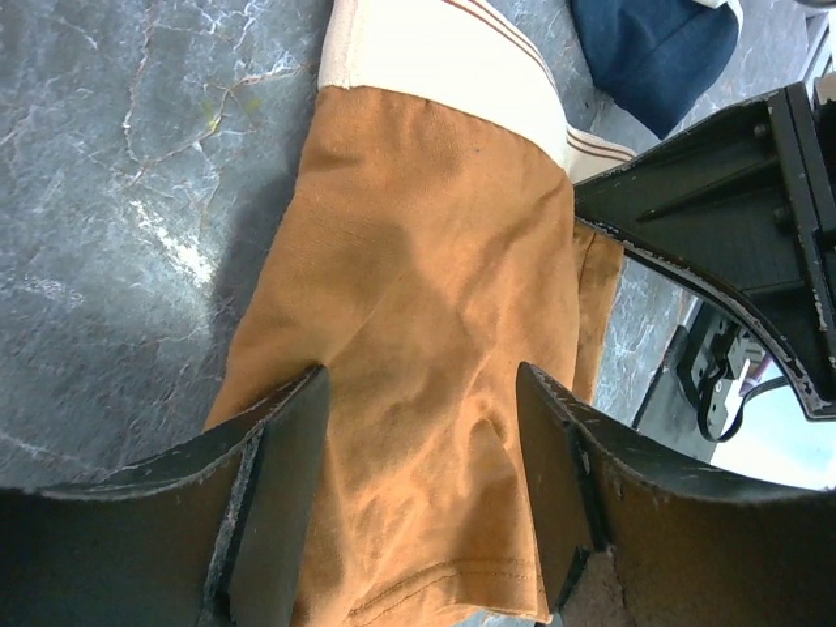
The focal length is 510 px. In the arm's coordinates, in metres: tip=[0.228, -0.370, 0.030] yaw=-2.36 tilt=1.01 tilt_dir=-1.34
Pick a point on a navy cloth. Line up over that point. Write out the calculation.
Navy cloth: pixel (655, 52)
Where the gripper would land: (396, 374)
Gap right in the image ≈ 0.136 m
Gap up in the image ≈ 0.130 m
Image right, in the arm's axes = (cos(yaw), sin(yaw)) = (cos(-2.36), sin(-2.36)) = (-0.710, -0.704)
Image up, in the arm's axes = (-sin(yaw), cos(yaw)) = (0.704, -0.710)
Move = gap right × image right + gap up × image up = 0.136 × (-0.710, -0.704) + 0.130 × (0.704, -0.710) = (-0.005, -0.188) m
Target = tip + move = (0.228, -0.370) + (-0.005, -0.188) = (0.223, -0.558) m
Distance to move = √((-0.005)² + (-0.188)²) = 0.188 m
Lined up before moving (within 0.02 m)? 0.188 ≥ 0.02, so no
